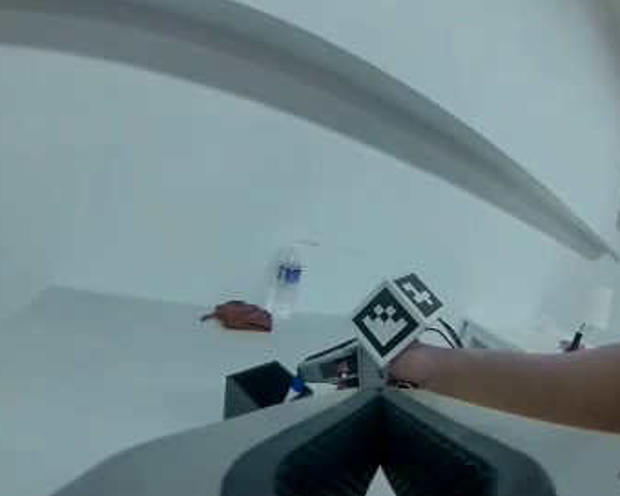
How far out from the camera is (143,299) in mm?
694

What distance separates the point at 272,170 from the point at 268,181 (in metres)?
0.03

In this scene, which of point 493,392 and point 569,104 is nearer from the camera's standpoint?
point 493,392

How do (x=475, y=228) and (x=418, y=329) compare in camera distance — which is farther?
(x=475, y=228)

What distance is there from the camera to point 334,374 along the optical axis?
309mm

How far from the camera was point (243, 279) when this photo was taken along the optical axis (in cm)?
79.3

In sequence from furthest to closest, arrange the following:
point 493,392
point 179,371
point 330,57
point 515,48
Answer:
point 515,48 → point 330,57 → point 179,371 → point 493,392

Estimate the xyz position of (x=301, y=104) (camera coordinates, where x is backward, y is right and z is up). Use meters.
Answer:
(-0.698, -0.031, 0.381)

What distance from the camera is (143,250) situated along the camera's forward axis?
687 mm

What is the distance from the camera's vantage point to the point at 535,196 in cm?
104.9

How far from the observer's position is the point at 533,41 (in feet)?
2.28

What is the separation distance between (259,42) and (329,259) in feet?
2.06

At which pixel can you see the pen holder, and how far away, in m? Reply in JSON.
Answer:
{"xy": [261, 389], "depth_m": 0.390}

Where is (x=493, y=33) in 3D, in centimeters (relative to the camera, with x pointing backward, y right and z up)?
(-63.9, 55.7, 71.8)

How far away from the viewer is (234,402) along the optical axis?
362 millimetres

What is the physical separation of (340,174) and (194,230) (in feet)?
1.40

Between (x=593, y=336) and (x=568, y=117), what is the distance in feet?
8.77

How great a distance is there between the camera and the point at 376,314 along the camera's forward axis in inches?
10.40
